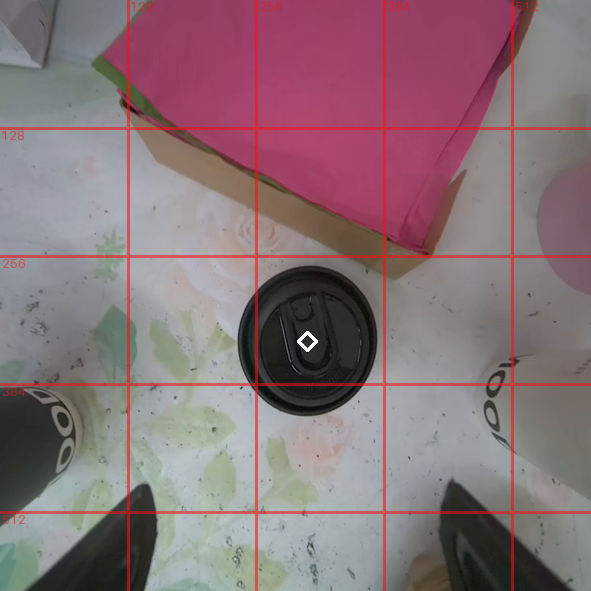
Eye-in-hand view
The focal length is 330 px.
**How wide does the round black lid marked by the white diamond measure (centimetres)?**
8.8

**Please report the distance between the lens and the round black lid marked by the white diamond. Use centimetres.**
21.1

